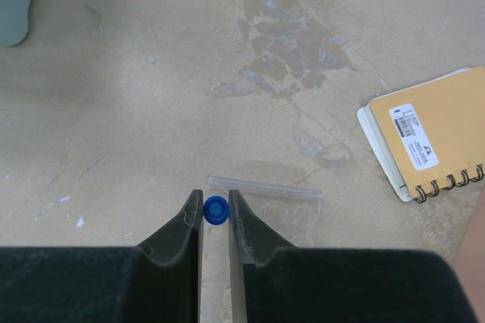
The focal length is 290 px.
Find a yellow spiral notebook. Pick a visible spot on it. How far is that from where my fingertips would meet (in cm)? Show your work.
Where the fingertips would meet: pixel (216, 196), depth: about 15.0 cm
Yellow spiral notebook: pixel (431, 124), depth: about 22.0 cm
Forward = object depth - fingertip depth = 22.0 - 15.0 = 7.0 cm
Right of the fingertips: about 16.2 cm
Down from the fingertips: about -4.7 cm
Straight-line distance = sqrt(forward^2 + right^2 + down^2) = sqrt(7.0^2 + 16.2^2 + (-4.7)^2) = 18.3 cm
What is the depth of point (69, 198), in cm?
22.0
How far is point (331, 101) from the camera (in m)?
0.233
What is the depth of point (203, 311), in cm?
20.9
